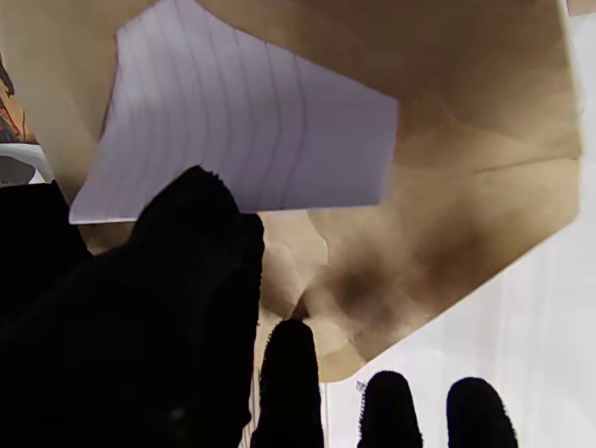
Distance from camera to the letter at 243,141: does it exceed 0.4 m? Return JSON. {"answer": false}
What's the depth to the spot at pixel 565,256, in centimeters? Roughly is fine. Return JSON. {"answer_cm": 42}
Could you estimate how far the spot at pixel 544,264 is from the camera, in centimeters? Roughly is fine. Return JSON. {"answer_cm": 43}
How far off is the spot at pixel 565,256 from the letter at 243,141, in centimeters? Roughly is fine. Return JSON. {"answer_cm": 37}
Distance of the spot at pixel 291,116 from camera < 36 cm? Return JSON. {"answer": true}
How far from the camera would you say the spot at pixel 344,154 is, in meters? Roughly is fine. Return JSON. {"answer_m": 0.15}
